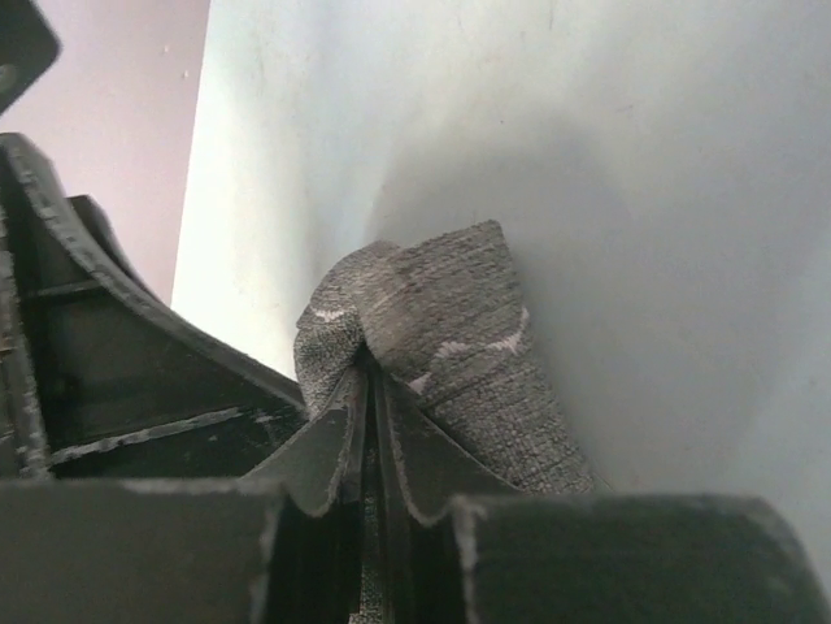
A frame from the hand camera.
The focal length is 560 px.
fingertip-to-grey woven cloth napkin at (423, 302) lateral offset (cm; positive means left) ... -1.1
